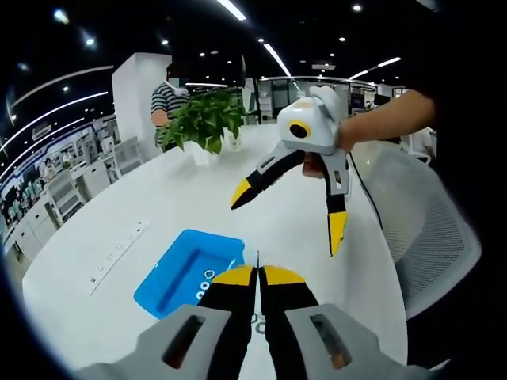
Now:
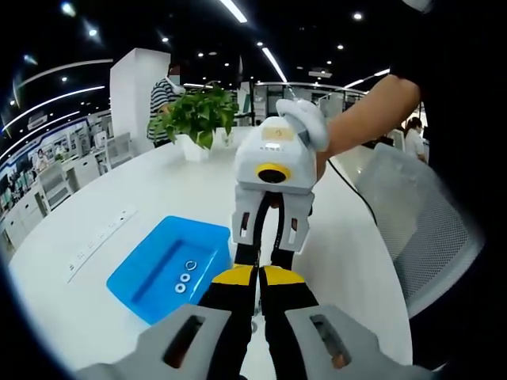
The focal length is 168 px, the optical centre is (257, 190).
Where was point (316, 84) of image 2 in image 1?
[320, 76]
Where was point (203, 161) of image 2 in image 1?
[213, 165]
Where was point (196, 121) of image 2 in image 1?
[203, 127]
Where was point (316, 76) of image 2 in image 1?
[320, 69]
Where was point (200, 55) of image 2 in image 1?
[202, 54]
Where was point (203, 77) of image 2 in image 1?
[207, 76]
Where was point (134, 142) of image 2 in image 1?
[141, 145]
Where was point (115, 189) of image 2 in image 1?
[128, 199]
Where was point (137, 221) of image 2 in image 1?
[154, 232]
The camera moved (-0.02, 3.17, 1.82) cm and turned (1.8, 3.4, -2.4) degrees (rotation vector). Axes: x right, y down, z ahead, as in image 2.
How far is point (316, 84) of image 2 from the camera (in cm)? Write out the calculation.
Same point in image 1: (320, 76)
Lens distortion: too large to triangulate
Depth: about 477.7 cm
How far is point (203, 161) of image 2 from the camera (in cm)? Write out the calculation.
Same point in image 1: (213, 165)
Lens distortion: small
Without the rotation = (213, 165) rotated by (-1.8, -3.4, 2.4) degrees = (203, 168)
Shift in y = 168 - 161 = 7 px, too small to triangulate
Depth: about 69.4 cm
